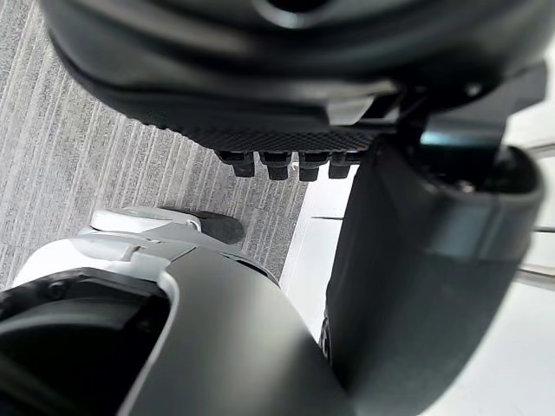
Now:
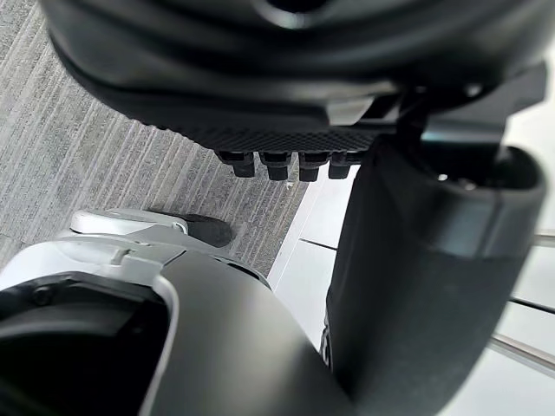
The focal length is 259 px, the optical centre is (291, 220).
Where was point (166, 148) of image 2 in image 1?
[168, 146]
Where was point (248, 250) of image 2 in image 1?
[262, 235]
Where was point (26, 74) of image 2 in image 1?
[28, 95]
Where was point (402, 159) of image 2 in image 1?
on the gripper
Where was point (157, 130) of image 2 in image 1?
[157, 130]
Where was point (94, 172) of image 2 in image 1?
[106, 180]
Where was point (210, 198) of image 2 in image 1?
[218, 189]
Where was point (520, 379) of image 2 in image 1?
[542, 311]
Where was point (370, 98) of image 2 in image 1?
on the gripper
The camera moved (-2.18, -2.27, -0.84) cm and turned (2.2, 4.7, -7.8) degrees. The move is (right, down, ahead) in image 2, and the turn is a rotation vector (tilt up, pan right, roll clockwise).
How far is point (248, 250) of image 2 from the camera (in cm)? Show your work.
Match in image 1: (262, 235)
Lens distortion: small
Corrected for the turn = (262, 235) rotated by (-2.2, -4.7, 7.8) degrees = (238, 240)
Parallax in x = 238 - 248 = -10 px
Pixels from centre = 238 - 291 = -53 px
Depth = (focal length · move right - pixels from centre · move ahead) / parallax = (259 · (-2.18) - (-53) · (-0.84)) / (-10) = (-564.62 - 44.52) / (-10) = -609.14 / (-10) = 60.9 cm
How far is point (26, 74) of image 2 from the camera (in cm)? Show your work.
Match in image 1: (28, 95)
Lens distortion: too large to triangulate
Depth ≈ 47.5 cm
